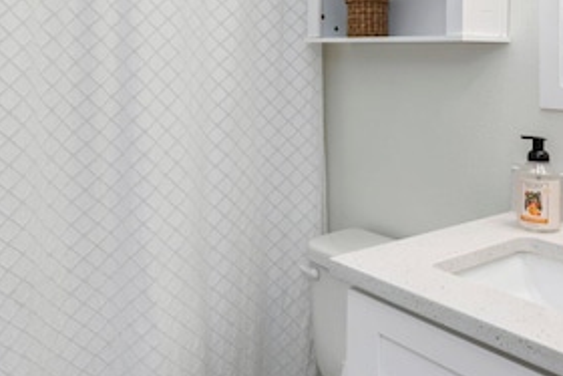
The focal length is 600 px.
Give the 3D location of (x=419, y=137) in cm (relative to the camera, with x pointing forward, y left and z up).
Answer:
(161, -38, 14)

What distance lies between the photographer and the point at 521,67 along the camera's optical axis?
132 cm

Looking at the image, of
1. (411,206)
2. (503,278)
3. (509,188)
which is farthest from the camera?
(411,206)

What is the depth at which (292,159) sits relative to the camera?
1.89 meters

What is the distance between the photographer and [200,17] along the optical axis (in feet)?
5.46

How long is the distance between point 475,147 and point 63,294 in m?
1.08

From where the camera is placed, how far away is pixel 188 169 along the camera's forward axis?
66.8 inches

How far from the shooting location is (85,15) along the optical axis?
152cm

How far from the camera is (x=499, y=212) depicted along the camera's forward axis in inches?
56.4

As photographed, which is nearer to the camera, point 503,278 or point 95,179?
point 503,278

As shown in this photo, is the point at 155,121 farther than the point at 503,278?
Yes

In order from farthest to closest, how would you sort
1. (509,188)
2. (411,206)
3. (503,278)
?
(411,206)
(509,188)
(503,278)

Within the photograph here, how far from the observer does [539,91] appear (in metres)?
1.29

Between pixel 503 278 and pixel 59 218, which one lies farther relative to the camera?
pixel 59 218

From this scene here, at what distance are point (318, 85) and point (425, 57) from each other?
41 cm

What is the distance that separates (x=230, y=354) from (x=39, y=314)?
1.87 ft

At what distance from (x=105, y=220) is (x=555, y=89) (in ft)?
3.74

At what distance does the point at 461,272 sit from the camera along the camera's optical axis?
3.64 ft

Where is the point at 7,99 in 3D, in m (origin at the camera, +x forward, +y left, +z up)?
(1.44, 0.64, 0.21)

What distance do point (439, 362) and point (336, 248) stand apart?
78 cm

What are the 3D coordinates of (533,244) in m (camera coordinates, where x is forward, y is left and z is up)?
(1.19, -0.50, -0.11)

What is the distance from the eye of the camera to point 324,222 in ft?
6.51

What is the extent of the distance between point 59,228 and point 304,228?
2.40ft
